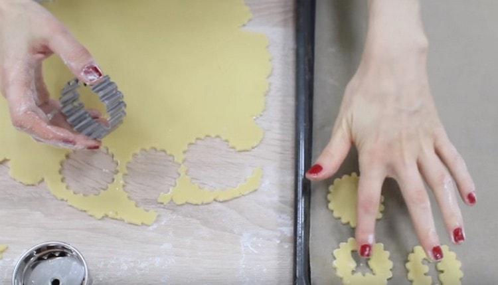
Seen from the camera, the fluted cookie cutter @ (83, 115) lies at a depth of 0.66 metres.
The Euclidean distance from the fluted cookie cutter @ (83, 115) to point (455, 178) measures 0.29 metres.
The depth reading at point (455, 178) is 0.66 metres.
